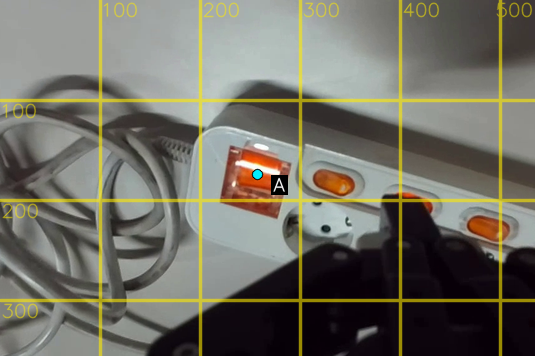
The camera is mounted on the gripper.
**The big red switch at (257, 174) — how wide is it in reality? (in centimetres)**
around 3.2 cm

